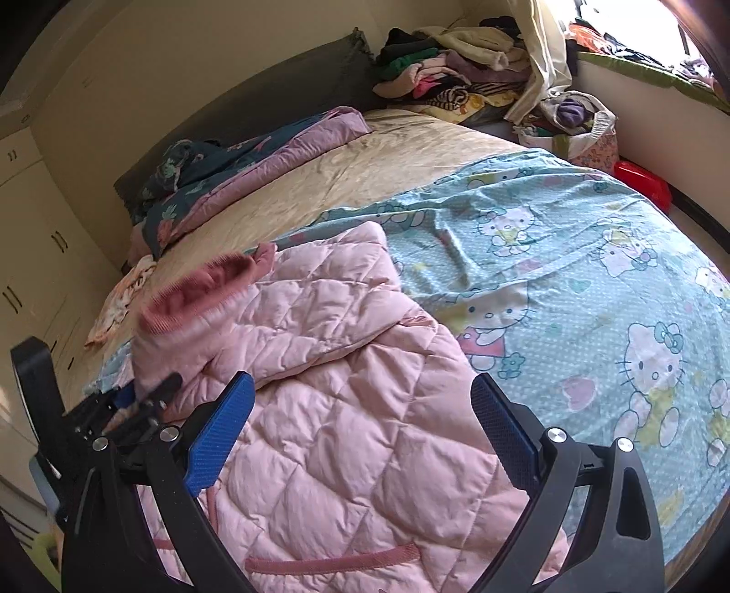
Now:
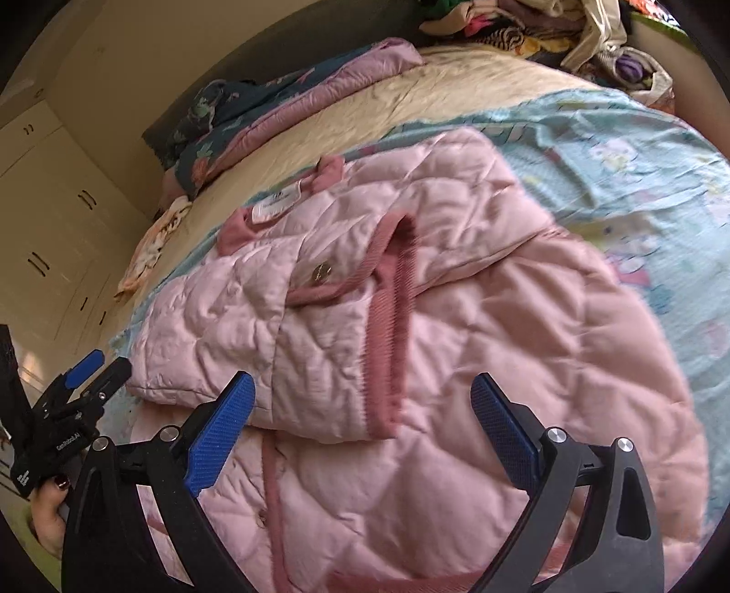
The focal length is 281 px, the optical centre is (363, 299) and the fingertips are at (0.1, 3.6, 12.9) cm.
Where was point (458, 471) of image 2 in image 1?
[317, 489]
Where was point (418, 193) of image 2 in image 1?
[312, 293]
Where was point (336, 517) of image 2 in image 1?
[248, 517]
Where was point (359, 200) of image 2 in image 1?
[273, 295]
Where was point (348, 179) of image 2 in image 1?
[272, 273]
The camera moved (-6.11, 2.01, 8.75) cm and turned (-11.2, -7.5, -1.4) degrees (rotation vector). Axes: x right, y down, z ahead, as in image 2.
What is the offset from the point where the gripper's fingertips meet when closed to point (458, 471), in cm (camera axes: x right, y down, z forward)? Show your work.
Match in image 1: (317, 489)
Lens distortion: too large to triangulate
Depth ≈ 11.7 cm
Right of the camera ≈ 4.8 cm
Down from the camera ≈ 8.7 cm
From the fingertips = (right, down, depth) − fingertips = (4.8, 8.7, 11.7) − (0.1, 3.6, 12.9) = (4.7, 5.1, -1.2) cm
Between the fingers? no
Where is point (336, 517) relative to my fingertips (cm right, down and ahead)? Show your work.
Match in image 1: (248, 517)
Lens distortion: too large to triangulate
Depth ≈ 12.7 cm
Right of the camera ≈ -1.6 cm
Down from the camera ≈ 12.7 cm
From the fingertips = (right, down, depth) − fingertips = (-1.6, 12.7, 12.7) − (0.1, 3.6, 12.9) = (-1.7, 9.1, -0.2) cm
Between the fingers? no
